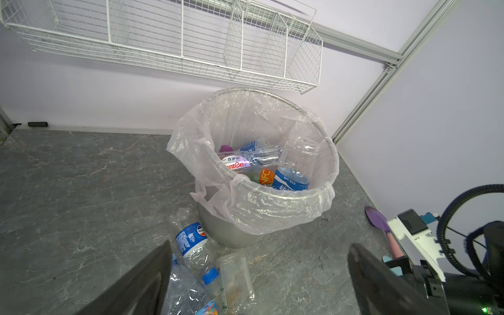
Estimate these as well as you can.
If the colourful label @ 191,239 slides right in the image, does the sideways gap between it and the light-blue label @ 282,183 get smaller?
Yes.
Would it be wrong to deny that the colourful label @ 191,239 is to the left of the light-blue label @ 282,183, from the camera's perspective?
Yes.
